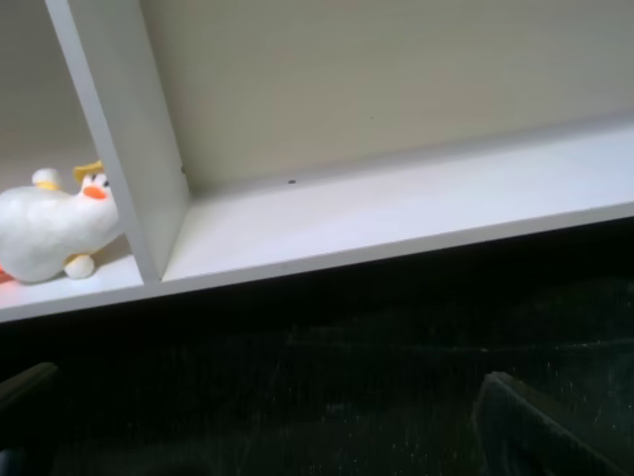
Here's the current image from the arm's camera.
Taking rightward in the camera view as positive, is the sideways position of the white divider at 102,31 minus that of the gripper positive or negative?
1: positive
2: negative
2: negative
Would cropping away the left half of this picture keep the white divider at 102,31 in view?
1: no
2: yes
1: no
